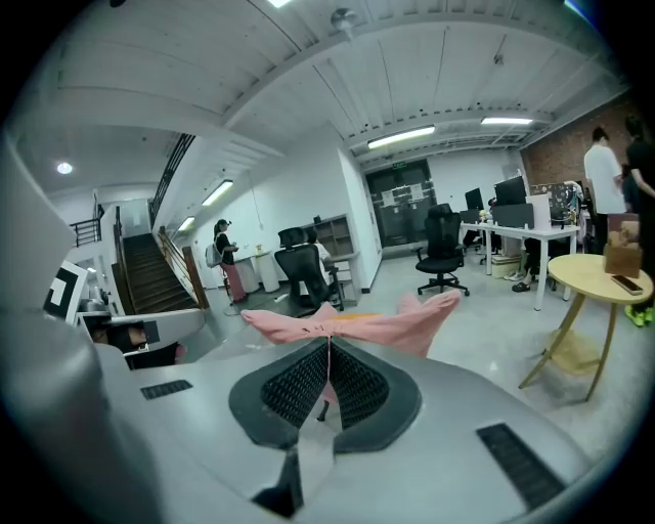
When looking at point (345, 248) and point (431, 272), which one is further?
point (345, 248)

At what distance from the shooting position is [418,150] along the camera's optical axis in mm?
3124

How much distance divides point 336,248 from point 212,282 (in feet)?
15.368

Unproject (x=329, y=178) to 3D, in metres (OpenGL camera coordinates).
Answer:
(-0.004, 1.286, -2.208)

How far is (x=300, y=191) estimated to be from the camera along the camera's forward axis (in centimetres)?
244.2

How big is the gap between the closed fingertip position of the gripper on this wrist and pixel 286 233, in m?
1.479

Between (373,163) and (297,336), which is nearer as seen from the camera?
(297,336)

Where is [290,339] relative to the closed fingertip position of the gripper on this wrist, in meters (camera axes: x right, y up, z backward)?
(-0.086, -0.130, -0.234)

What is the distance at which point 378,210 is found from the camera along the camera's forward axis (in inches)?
170.91

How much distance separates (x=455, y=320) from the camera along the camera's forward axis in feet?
3.951

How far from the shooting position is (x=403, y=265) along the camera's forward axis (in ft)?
10.511

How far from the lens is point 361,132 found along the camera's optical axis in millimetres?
2387

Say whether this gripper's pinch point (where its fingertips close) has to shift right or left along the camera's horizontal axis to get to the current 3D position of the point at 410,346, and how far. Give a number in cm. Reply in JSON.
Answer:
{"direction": "right", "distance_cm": 18.4}

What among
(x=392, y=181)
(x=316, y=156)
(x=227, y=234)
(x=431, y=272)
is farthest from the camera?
(x=392, y=181)

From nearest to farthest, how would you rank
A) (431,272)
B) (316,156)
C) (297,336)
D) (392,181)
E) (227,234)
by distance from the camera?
(297,336)
(431,272)
(316,156)
(227,234)
(392,181)

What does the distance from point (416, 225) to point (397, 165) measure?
1.713 m

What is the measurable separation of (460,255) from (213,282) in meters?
6.230

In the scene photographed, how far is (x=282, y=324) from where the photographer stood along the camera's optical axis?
38.1 centimetres

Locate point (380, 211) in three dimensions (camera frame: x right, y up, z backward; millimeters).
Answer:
(1499, 1508, -4329)

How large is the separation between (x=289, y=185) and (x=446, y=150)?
153.33 inches

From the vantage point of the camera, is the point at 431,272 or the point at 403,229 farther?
the point at 403,229

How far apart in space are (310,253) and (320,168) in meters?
1.567

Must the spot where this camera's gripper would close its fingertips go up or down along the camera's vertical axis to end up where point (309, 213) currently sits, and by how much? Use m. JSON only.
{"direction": "up", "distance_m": 0.856}

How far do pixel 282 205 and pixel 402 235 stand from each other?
3.367 meters

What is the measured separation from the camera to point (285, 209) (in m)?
2.644

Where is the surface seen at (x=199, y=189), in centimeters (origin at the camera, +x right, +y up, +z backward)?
(-289.8, 161.8, -266.6)

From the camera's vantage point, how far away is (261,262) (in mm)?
2643
